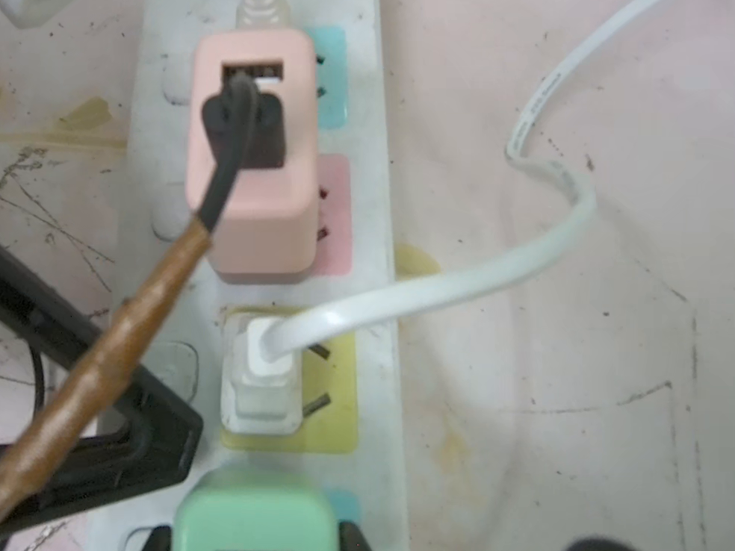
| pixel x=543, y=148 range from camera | 19.3cm |
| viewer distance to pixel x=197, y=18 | 15.7cm |
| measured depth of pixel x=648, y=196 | 19.4cm |
